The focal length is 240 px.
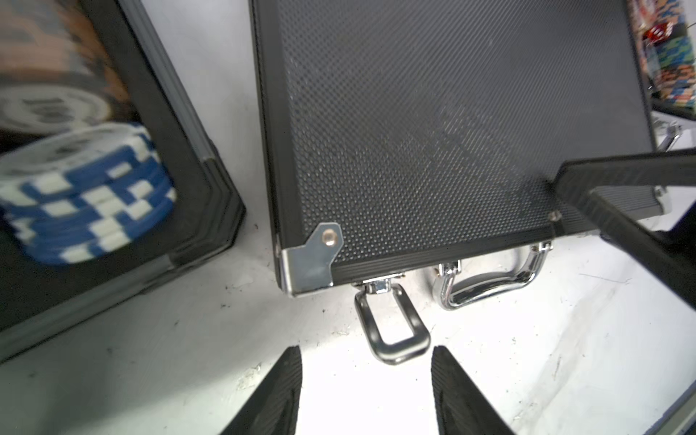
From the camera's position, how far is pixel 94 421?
0.101 m

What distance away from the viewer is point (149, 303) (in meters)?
0.112

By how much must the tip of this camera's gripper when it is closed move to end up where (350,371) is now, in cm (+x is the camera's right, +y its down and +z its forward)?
(-0.2, 3.5, 5.0)

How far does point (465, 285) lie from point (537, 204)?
7.6 centimetres

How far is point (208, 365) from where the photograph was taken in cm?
11.8

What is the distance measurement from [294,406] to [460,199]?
0.343ft

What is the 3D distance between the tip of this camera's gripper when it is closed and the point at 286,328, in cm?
5.4

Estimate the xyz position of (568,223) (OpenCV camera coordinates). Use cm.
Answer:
(12.5, 0.3, 14.2)

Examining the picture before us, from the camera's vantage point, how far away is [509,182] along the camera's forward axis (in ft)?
0.420

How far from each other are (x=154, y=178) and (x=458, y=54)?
0.462ft

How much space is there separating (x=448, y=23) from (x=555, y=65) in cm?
8.8

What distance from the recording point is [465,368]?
0.584 feet

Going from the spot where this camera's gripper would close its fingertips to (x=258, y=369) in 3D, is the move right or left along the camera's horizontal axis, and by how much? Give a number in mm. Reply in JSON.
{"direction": "left", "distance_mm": 50}

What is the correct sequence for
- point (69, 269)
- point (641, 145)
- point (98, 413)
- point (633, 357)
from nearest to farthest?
point (69, 269)
point (98, 413)
point (641, 145)
point (633, 357)

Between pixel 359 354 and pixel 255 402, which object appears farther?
pixel 359 354

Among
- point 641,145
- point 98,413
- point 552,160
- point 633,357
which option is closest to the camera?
point 98,413

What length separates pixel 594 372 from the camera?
23.6 cm

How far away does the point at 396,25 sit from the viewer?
110 millimetres

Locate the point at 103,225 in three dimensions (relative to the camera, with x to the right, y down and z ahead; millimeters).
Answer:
(-69, 2, 67)

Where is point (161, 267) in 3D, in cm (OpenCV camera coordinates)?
(-5.9, 1.4, 7.5)

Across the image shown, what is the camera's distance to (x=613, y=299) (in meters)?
0.261

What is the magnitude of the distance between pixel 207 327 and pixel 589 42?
0.300 m

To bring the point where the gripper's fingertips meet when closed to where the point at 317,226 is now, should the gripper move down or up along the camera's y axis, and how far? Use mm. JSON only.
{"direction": "up", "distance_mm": 48}

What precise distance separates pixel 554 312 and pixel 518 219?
15.7cm

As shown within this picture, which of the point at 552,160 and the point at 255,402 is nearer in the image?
the point at 255,402

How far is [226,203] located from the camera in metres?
0.085

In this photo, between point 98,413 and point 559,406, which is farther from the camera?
point 559,406
